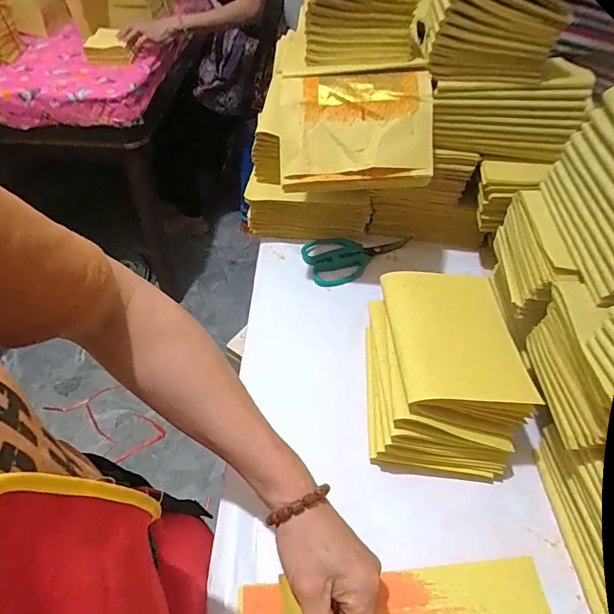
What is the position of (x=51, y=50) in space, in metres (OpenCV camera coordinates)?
(-0.813, -0.816, 1.421)

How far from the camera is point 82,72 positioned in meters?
1.27

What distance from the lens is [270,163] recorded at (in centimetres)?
59.7

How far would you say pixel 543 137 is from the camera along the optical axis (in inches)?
20.09

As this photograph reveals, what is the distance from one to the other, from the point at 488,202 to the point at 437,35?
0.626ft

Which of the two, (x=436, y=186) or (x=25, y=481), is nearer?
(x=25, y=481)

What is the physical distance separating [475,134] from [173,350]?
0.43 meters

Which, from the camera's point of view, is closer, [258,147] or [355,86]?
[355,86]

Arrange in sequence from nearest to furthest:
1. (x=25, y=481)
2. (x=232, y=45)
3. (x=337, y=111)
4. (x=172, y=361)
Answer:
(x=25, y=481), (x=172, y=361), (x=337, y=111), (x=232, y=45)

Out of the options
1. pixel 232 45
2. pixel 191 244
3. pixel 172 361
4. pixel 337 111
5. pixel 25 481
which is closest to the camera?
pixel 25 481

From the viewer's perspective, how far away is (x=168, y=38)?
137.8 centimetres

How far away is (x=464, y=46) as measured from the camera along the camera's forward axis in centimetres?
46.6

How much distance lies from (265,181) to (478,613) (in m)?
0.53

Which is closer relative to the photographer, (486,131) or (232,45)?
(486,131)

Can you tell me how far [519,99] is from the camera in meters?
0.50

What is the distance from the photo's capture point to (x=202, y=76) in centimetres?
177.5

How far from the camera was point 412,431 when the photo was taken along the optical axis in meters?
0.38

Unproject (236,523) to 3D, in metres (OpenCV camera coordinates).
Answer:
(-0.061, 0.185, 0.377)

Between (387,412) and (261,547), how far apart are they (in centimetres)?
15.5

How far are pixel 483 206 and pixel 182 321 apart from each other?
40.4cm

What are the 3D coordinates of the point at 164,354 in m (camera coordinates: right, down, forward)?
(-0.100, 0.033, 0.309)

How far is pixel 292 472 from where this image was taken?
0.31m

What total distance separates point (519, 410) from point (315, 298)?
0.29 meters
